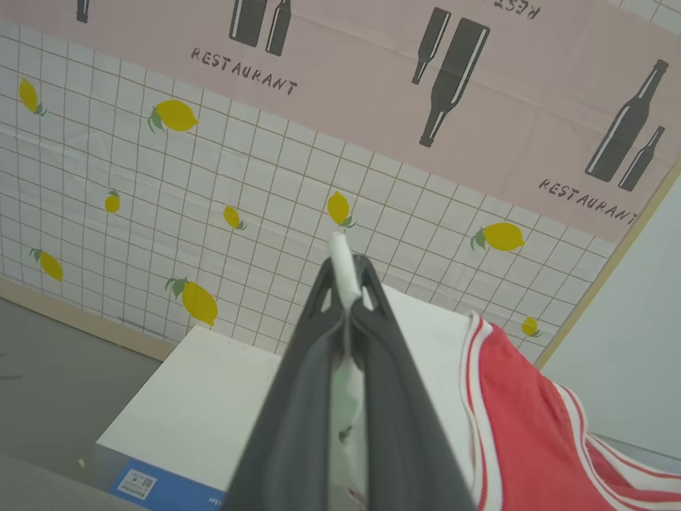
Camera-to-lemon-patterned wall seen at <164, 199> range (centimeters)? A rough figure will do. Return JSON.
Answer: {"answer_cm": 63}
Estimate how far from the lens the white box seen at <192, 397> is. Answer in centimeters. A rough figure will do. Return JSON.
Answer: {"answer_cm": 61}
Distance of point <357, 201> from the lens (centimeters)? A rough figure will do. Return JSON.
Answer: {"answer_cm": 60}
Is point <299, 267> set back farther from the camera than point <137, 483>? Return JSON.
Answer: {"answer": true}
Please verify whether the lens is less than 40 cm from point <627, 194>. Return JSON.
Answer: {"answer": false}
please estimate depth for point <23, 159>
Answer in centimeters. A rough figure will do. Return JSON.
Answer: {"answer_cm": 63}
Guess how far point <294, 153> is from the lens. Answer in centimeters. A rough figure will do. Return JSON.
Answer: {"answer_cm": 58}
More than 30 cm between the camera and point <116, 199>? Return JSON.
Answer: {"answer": true}
